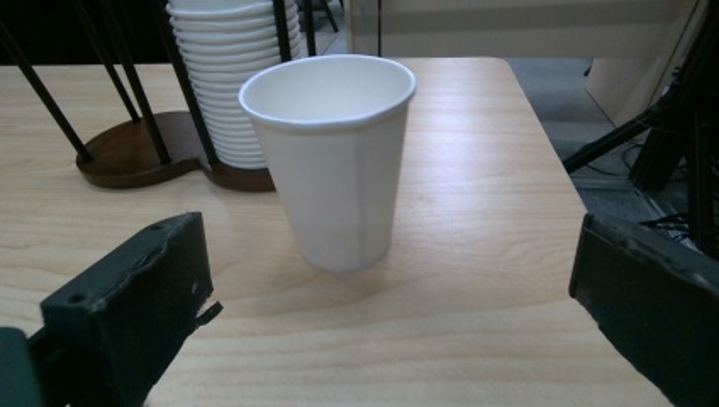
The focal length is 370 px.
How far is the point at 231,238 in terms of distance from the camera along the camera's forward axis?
218 millimetres

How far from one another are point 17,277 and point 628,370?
30.3 centimetres

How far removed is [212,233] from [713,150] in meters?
1.39

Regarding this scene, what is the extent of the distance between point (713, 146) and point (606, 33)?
534 millimetres

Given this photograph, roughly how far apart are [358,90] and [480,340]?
0.13 m

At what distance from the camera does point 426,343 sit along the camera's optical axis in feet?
0.52

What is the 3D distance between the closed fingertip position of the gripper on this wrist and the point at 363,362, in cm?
7.1

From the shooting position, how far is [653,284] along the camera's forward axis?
0.07 meters

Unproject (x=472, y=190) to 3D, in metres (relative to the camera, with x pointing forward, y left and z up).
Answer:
(0.240, -0.075, 0.009)

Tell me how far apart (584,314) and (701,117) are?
1249mm

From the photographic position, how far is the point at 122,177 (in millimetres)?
259

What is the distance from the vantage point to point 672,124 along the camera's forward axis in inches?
42.08

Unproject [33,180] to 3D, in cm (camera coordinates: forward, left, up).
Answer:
(28.3, 25.2, 1.8)

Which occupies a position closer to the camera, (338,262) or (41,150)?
(338,262)

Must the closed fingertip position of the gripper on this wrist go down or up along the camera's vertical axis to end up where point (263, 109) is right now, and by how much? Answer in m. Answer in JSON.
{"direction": "up", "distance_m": 0.053}

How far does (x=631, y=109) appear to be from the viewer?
4.863 feet

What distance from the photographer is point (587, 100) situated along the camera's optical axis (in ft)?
5.85

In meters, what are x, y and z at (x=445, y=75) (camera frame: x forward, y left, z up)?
(0.401, -0.095, 0.141)

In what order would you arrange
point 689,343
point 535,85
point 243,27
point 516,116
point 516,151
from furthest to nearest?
point 535,85, point 516,116, point 516,151, point 243,27, point 689,343

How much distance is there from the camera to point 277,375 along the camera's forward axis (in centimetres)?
15.1

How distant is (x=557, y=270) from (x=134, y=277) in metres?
0.19

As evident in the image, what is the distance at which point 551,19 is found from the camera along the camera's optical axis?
130.1 cm

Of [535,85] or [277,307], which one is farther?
[535,85]

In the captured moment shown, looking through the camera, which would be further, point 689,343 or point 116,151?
point 116,151

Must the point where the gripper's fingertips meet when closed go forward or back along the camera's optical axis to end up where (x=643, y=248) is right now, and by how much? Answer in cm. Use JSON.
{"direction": "back", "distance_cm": 4.2}

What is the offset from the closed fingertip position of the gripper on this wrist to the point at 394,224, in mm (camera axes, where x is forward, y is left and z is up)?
(106, -13, -4)

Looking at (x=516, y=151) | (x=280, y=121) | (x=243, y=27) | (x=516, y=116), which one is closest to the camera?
(x=280, y=121)
